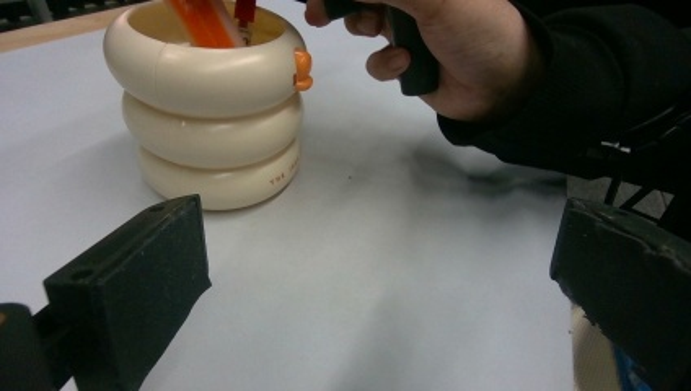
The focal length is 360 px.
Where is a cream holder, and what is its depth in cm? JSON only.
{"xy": [212, 101], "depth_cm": 16.5}
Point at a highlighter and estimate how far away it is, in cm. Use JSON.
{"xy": [418, 79], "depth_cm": 20.7}
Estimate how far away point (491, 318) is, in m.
0.19
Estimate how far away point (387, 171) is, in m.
0.28
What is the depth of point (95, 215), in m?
0.20
